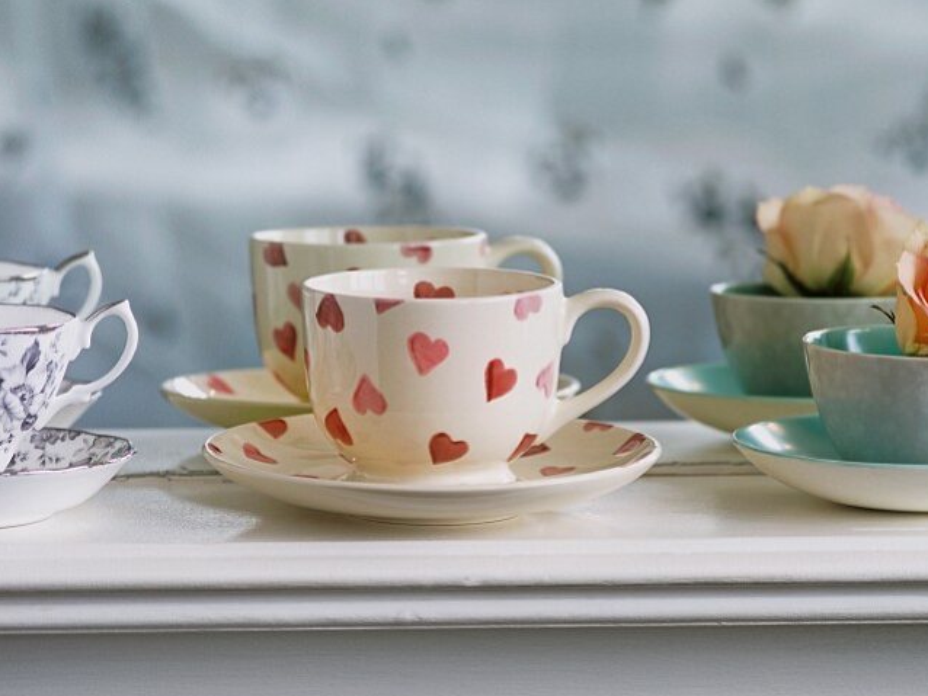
the blue and white saucer near 914,481 depth estimate: 100.7 cm
the cream teacup with red hearts near 447,366 observed depth: 97.8 cm
camera depth of point 674,318: 126.7 cm
distance from camera to the white saucer near 348,487: 97.7 cm
point 383,605 z-depth: 95.8 cm
nearest to cam (point 22,138|point 496,654): Point 496,654
the white saucer near 348,487–the blue and white saucer near 914,481 distance: 22.1 cm
point-to-point distance point 496,654–the cream teacup with red hearts near 447,366: 11.2 cm
